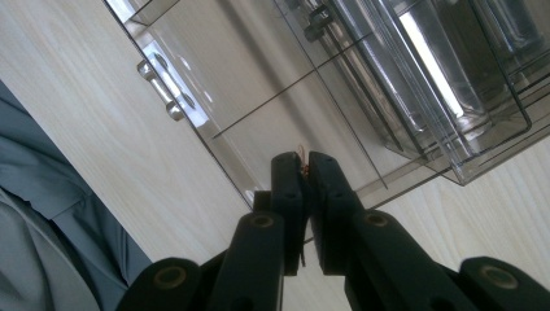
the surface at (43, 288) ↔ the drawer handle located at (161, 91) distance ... 276 mm.
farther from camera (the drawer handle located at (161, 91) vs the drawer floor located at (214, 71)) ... The drawer floor.
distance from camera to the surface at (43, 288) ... 281 mm.
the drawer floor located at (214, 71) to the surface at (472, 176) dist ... 184 mm.
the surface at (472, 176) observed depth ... 127 mm.
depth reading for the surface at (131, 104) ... 232 mm.
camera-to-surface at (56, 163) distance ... 291 mm.
